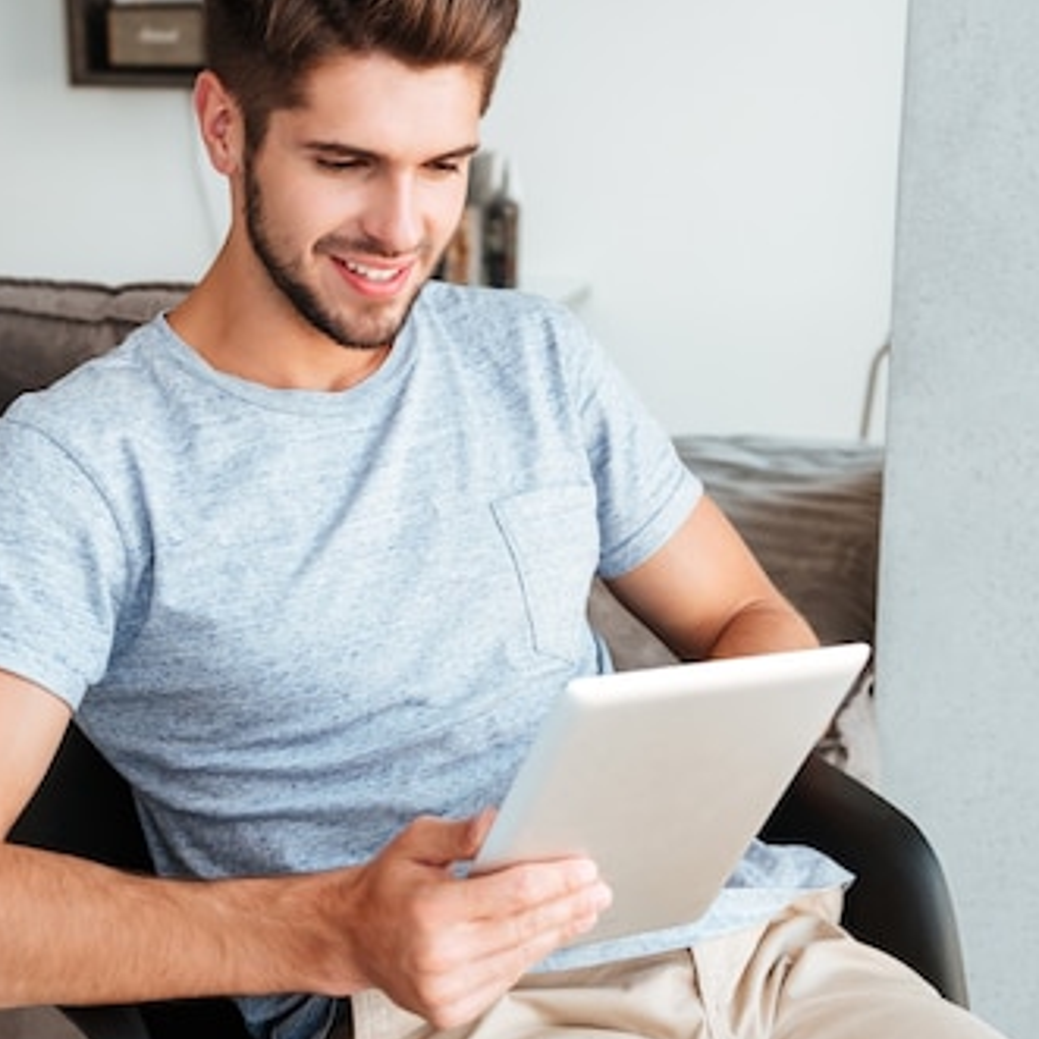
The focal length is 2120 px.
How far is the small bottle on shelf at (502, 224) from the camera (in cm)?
469.9
